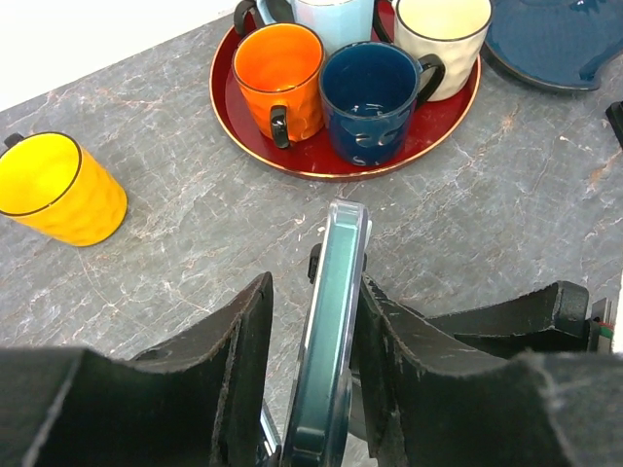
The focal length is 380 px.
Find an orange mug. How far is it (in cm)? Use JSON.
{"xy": [283, 63], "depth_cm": 39.9}
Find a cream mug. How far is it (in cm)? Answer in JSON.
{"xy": [443, 29], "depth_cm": 34.5}
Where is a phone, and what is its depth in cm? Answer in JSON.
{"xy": [336, 322], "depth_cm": 9.5}
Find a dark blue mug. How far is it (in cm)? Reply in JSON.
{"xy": [375, 88], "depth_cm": 38.4}
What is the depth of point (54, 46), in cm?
48.8
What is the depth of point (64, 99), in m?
0.487
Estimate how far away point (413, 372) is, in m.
0.062
